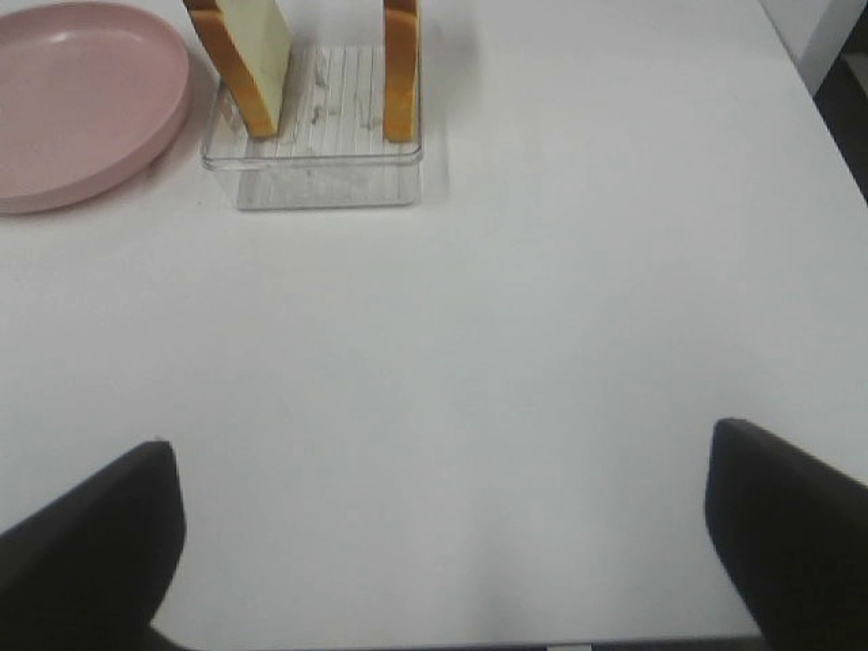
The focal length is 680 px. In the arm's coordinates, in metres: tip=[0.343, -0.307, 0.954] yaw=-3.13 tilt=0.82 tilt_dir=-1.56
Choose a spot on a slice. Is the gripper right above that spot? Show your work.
Slice: at (246, 40)
Where the gripper would land: (425, 574)
Error right in the picture ~ -0.111 m
Error up in the picture ~ 0.309 m
Picture right, in the arm's axes = (cos(yaw), sin(yaw)) = (cos(-3.13), sin(-3.13)) = (-1.000, -0.012)
Picture up, in the arm's axes = (-sin(yaw), cos(yaw)) = (0.012, -1.000)
Move = error right * picture right + error up * picture up = -0.111 * (-1.000, -0.012) + 0.309 * (0.012, -1.000) = (0.115, -0.308) m
Target = tip + move = (0.343, -0.307) + (0.115, -0.308) = (0.458, -0.615) m
Distance to move = sqrt(0.115**2 + (-0.308)**2) = 0.329 m
Lined up (within 0.02 m)? 0.329 >= 0.02, so no
